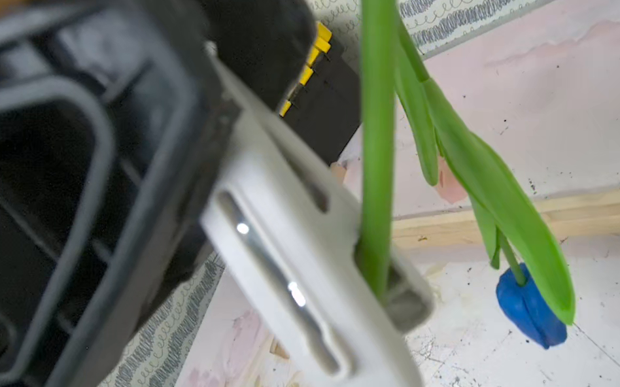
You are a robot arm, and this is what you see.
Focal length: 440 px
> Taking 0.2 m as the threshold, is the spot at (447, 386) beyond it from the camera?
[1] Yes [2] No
1
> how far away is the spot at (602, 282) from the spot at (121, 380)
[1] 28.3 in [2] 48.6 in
1
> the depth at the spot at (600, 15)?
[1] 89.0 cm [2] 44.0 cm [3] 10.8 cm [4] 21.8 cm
2
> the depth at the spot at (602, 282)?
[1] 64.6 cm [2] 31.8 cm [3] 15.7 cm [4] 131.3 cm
2
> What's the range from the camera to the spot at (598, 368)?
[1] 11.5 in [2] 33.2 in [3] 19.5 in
1
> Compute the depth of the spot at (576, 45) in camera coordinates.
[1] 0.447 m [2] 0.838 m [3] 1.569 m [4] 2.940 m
1
